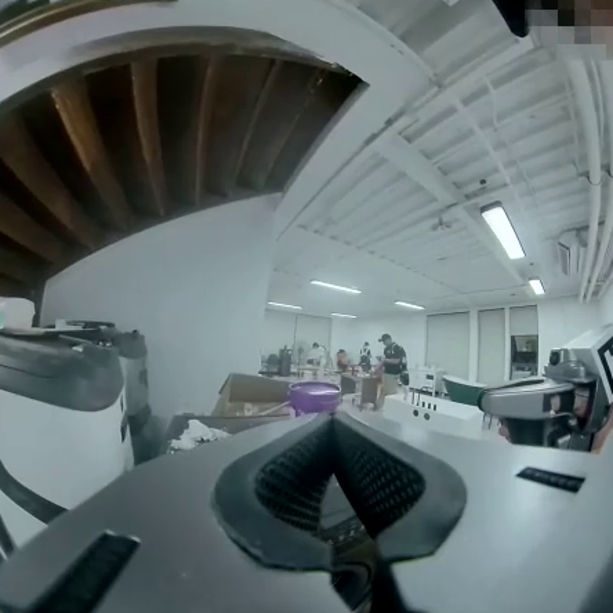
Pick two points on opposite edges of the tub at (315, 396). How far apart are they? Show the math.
Physical size ≈ 14.7 cm
Edge pixels: (289, 399), (340, 399)
Size in the image = 340 - 289 = 51 px
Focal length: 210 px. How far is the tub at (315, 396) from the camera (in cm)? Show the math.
Depth = focal length · physical size / size in the image = 210 · 14.7 / 51 = 60.5 cm
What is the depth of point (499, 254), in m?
2.304
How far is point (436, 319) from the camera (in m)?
5.621
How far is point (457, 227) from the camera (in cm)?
218.4
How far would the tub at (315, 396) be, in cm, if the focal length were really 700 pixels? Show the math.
Depth = focal length · physical size / size in the image = 700 · 14.7 / 51 = 201.8 cm
